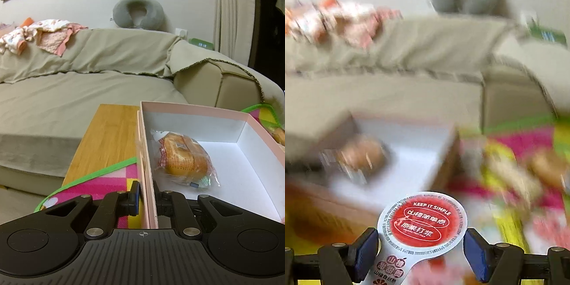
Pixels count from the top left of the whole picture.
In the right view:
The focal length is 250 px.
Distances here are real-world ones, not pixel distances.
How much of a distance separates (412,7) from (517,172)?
4.010 feet

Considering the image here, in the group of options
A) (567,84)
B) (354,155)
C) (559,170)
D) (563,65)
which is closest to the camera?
(559,170)

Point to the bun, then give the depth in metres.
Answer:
[363, 155], 0.373 metres

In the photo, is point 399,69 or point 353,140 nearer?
point 353,140

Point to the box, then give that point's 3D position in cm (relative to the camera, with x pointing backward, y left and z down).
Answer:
[413, 139], at (-41.1, 2.3, -0.6)

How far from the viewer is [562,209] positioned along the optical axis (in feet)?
1.004

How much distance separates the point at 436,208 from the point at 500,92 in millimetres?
383

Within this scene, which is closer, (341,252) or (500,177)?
(341,252)

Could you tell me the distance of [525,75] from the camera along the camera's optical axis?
1.485ft

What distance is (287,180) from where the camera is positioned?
272 millimetres

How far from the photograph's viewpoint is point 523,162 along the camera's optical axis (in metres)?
0.372

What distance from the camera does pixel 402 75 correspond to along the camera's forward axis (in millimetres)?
1088

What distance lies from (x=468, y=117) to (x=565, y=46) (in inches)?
22.51

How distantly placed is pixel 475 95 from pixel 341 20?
0.829m

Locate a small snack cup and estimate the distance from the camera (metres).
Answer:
[422, 224], 0.133 metres

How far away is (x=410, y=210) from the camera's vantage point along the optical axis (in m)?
0.142

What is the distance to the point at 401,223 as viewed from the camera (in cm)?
13.4

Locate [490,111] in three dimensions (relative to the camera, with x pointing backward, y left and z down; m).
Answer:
(-0.499, -0.128, -0.066)

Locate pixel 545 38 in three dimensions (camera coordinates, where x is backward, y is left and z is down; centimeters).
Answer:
(-89.6, -48.5, -44.4)

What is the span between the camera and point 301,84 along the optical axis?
1.152m
